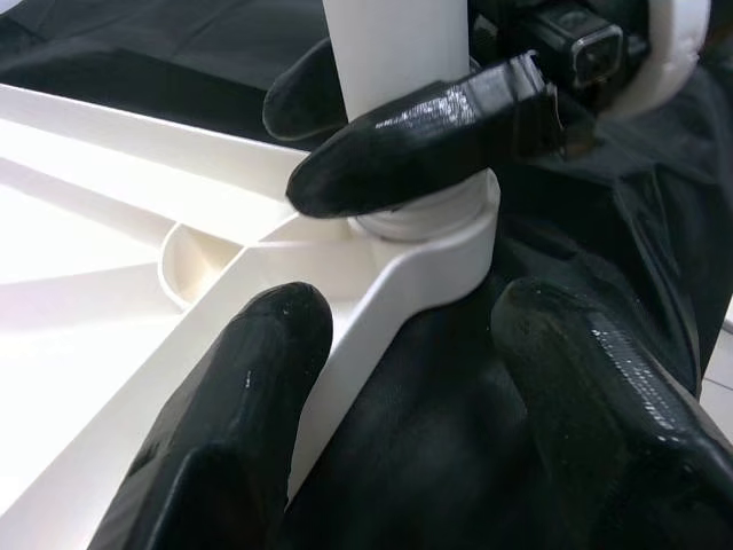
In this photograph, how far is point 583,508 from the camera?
65 millimetres

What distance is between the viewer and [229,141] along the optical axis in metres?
0.187

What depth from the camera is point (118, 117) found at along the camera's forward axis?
0.718 ft

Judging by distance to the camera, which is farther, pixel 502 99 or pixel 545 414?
pixel 502 99

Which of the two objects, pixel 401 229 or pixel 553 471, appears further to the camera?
pixel 401 229

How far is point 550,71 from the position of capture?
103mm

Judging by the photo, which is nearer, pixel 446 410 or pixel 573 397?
pixel 573 397

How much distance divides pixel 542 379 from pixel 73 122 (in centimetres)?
25.9

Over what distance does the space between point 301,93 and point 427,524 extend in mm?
135

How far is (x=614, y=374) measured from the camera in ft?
0.203

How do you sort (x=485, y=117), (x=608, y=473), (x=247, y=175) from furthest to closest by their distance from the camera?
(x=247, y=175), (x=485, y=117), (x=608, y=473)

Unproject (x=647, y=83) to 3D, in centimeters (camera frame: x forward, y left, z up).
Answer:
(10.7, -6.3, 4.4)

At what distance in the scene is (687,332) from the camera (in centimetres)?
16.3

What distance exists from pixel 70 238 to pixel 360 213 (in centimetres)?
16.8

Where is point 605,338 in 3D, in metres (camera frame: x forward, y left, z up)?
(0.067, -0.033, -0.009)

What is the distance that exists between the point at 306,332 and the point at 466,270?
0.274 feet

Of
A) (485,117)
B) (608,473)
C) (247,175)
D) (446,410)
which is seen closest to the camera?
(608,473)

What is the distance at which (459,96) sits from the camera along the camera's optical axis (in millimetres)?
100

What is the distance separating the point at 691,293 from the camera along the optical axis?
0.579ft

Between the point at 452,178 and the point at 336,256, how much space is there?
2.28 inches

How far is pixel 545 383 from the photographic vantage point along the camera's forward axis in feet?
0.250

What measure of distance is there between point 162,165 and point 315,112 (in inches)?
3.80

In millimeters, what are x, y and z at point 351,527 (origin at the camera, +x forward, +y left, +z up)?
(120, 5, -65)
